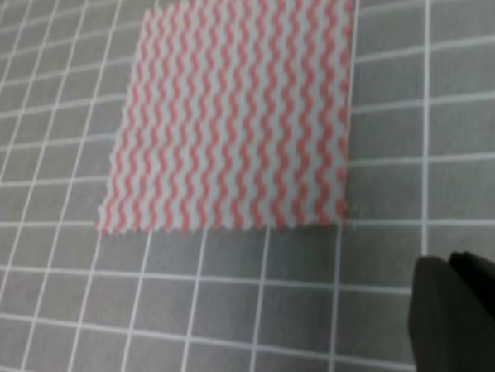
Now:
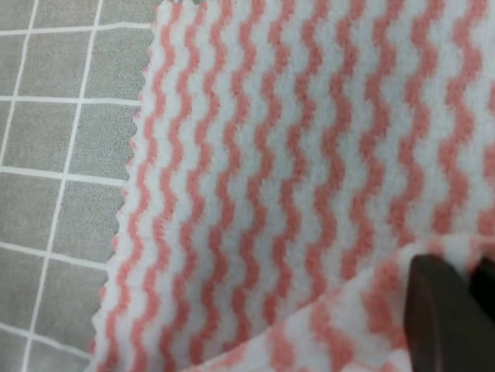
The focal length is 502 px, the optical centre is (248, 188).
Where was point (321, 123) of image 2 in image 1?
[220, 45]
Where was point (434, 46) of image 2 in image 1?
[267, 4]
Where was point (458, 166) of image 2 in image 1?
[276, 48]
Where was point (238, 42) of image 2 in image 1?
[183, 20]
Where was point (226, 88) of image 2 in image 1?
[177, 41]
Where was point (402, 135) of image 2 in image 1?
[254, 42]
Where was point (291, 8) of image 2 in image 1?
[207, 1]
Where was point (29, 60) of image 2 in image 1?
[75, 52]
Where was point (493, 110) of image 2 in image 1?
[290, 24]
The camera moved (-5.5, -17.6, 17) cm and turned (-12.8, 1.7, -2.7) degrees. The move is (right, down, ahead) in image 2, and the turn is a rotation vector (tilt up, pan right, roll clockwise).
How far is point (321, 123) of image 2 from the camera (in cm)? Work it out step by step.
Match in image 1: (220, 45)
Lens distortion: small
With the camera's turn undone = (220, 45) rotated by (12.8, -1.7, 2.7) degrees = (212, -89)
Parallax in y = -89 - 123 = -212 px
Pixels from centre = -89 - 188 = -277 px
Depth = (focal length * move down - pixels from centre * move ahead) / parallax = (502 * (-17.6) - (-277) * 17) / (-212) = (-8835.2 - (-4709)) / (-212) = -4126.2 / (-212) = 19.5 cm
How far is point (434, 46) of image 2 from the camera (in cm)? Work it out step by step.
Match in image 1: (267, 4)
Lens distortion: small
With the camera's turn undone = (267, 4) rotated by (12.8, -1.7, 2.7) degrees = (266, -136)
Parallax in y = -136 - 46 = -182 px
Pixels from centre = -136 - 188 = -324 px
Depth = (focal length * move down - pixels from centre * move ahead) / parallax = (502 * (-17.6) - (-324) * 17) / (-182) = (-8835.2 - (-5508)) / (-182) = -3327.2 / (-182) = 18.3 cm
